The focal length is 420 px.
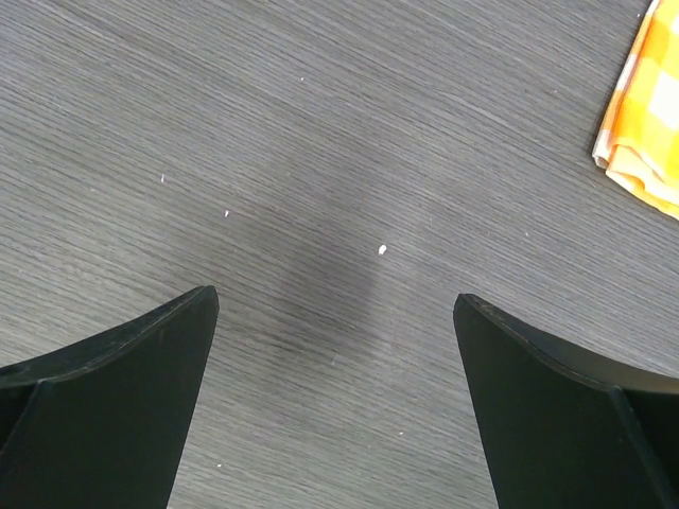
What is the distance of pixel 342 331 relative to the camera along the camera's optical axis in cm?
21.1

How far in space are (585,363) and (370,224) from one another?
0.140 meters

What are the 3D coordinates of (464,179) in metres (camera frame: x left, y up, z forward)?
(-0.066, 0.040, 0.221)

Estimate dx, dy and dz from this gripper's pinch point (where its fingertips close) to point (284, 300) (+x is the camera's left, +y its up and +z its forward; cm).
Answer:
(2.5, -0.5, 5.8)

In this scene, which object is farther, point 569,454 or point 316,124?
point 316,124

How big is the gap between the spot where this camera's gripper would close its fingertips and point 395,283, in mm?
73

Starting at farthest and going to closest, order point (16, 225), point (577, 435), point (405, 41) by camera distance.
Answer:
point (405, 41) > point (16, 225) > point (577, 435)

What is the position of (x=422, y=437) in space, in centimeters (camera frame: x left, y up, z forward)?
(-4.3, -9.6, 21.7)

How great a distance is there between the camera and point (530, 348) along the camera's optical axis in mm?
92

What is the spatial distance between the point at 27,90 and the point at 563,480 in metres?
0.252

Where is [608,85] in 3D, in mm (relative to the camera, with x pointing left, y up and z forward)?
(-151, 96, 233)

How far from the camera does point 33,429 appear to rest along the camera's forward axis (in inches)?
2.46

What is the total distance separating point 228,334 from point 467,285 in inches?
4.94

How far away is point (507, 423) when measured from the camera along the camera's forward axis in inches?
4.07

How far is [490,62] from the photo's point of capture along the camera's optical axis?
223 millimetres

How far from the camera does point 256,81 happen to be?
0.678 ft

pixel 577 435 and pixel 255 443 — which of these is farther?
pixel 255 443

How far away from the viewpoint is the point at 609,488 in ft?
0.225

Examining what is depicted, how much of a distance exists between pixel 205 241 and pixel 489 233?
0.147 m

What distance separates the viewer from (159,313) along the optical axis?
116 mm

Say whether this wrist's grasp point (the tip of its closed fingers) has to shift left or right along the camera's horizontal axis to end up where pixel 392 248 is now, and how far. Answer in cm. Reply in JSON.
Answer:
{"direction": "right", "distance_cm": 2.9}

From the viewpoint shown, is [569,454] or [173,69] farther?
[173,69]

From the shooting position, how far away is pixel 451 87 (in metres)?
0.220

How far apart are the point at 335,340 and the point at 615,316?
0.523ft

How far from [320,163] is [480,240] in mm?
93

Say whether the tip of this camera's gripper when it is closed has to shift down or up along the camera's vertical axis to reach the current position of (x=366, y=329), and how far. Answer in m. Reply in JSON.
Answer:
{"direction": "down", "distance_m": 0.021}

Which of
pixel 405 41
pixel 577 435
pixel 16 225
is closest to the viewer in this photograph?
pixel 577 435
